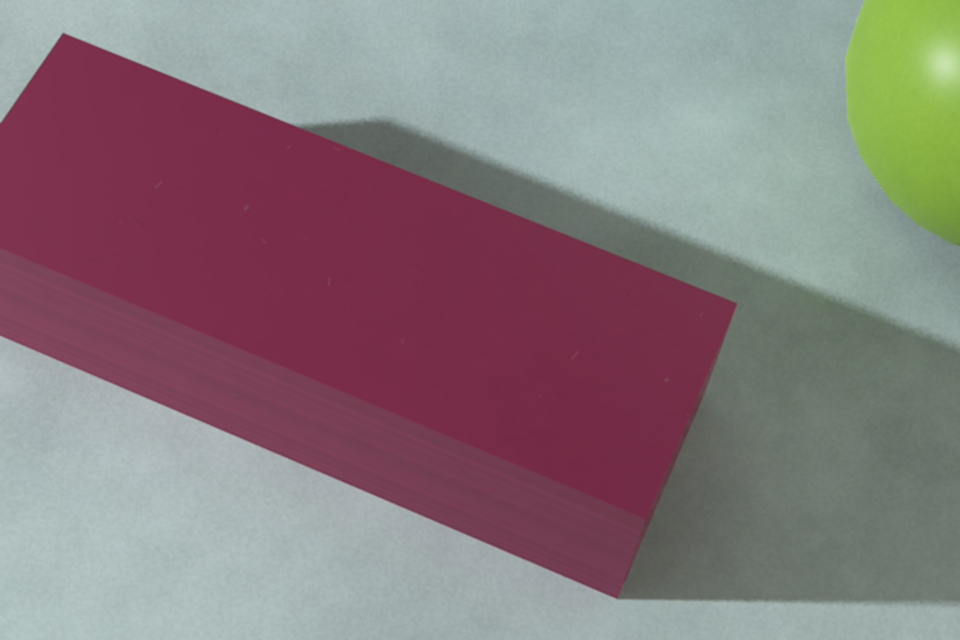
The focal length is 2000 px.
How far do you reckon the surface at (x=423, y=504) is from the block at (x=348, y=312)? Report lengths in centimetres. Just the number.
Answer:
4.1
Please estimate how far the surface at (x=160, y=335) lies from the surface at (x=96, y=307). Report lengths in centimetres. Just the number.
Answer:
1.3
The block at (x=348, y=312) — depth? Report lengths in centimetres. Just the number.
Answer:
35.4
depth of the surface at (x=160, y=335)
Report lengths in centimetres. Just the number.
Answer:
35.8
What distance separates the surface at (x=69, y=254) from the camera? Report lengths in centimetres. Just the number.
Answer:
35.6
Not the pixel distance, the real one: how far is the surface at (x=566, y=539) from the surface at (x=155, y=226)? Report lengths in centimetres. Just the number.
Answer:
9.3
Work out how far the surface at (x=69, y=254) is from the surface at (x=903, y=367). Report lengths in centimetres. Just the number.
Answer:
16.5
Report the depth value at the surface at (x=566, y=539). Report lengths in centimetres. Just the number.
Answer:
35.8
